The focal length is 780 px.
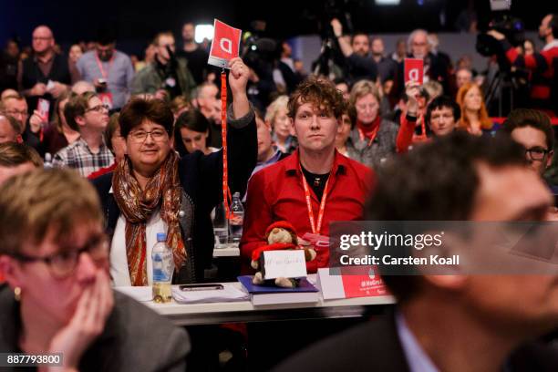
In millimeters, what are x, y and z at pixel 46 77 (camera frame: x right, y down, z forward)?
(-2417, -1130, 8055)

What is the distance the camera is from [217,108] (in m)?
6.93

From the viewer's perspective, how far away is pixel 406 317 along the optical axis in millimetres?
1258

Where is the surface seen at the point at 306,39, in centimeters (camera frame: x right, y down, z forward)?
(47, -249, 1320)

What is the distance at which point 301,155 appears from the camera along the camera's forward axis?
3549mm

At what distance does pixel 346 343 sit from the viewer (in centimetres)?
123

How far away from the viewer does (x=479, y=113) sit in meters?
6.70

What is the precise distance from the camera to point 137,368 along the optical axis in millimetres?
1506

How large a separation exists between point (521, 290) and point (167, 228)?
85.7 inches

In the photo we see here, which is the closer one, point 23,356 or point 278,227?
point 23,356

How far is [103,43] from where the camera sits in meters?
8.09

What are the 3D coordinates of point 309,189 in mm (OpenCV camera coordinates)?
(138, 14, 3498)

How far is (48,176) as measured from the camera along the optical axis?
1447 millimetres

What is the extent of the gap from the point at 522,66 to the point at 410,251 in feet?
20.7

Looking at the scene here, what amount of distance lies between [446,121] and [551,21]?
2243mm

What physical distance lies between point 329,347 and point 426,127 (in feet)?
18.5

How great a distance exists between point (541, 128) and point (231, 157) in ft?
4.54

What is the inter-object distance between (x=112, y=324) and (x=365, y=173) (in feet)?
7.23

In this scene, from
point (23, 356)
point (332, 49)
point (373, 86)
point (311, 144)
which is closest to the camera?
point (23, 356)

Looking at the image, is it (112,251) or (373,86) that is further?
(373,86)

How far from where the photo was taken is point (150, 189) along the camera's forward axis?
3221 mm

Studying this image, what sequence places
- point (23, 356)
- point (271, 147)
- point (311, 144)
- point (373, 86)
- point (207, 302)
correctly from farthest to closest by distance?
point (373, 86), point (271, 147), point (311, 144), point (207, 302), point (23, 356)

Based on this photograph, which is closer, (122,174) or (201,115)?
(122,174)
